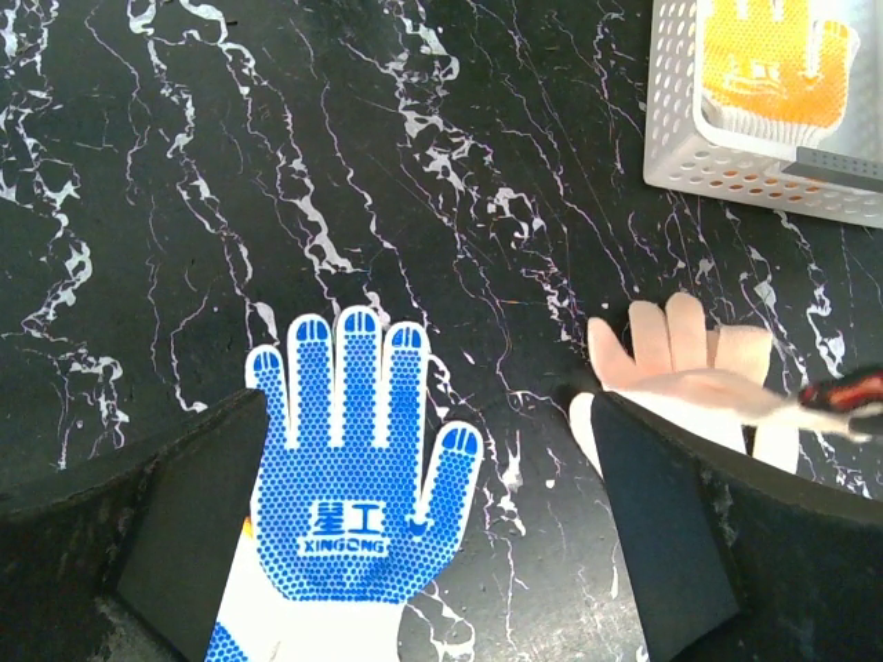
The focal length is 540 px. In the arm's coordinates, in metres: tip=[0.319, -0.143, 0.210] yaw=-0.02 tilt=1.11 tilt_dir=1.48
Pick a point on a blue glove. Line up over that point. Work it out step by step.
Blue glove: pixel (345, 541)
Going straight down, the gripper lands at: (394, 439)
Offset right in the image ≈ -0.028 m
Offset up in the image ≈ -0.061 m
Image right, in the arm's axes = (cos(yaw), sin(yaw)) = (cos(-0.02), sin(-0.02)) = (1.000, -0.020)
Image up, in the arm's axes = (-sin(yaw), cos(yaw)) = (0.020, 1.000)
Move = offset right · image right + offset up · image up = -0.028 · (1.000, -0.020) + (-0.061) · (0.020, 1.000) = (-0.029, -0.060) m
New position = tip + move = (0.319, -0.143) + (-0.029, -0.060) = (0.290, -0.203) m
Distance to move = √((-0.029)² + (-0.060)²) = 0.067 m
Lined up already (within 0.02 m)? 0.067 ≥ 0.02, so no
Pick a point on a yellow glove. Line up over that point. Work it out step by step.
Yellow glove: pixel (777, 62)
Going straight down, the gripper lands at: (394, 439)
Offset right in the image ≈ 0.284 m
Offset up in the image ≈ 0.280 m
Image right, in the arm's axes = (cos(yaw), sin(yaw)) = (cos(-0.02), sin(-0.02)) = (1.000, -0.020)
Image up, in the arm's axes = (-sin(yaw), cos(yaw)) = (0.020, 1.000)
Move = offset right · image right + offset up · image up = 0.284 · (1.000, -0.020) + 0.280 · (0.020, 1.000) = (0.290, 0.274) m
New position = tip + move = (0.319, -0.143) + (0.290, 0.274) = (0.609, 0.131) m
Distance to move = √(0.290² + 0.274²) = 0.399 m
Lined up already (within 0.02 m)? 0.399 ≥ 0.02, so no
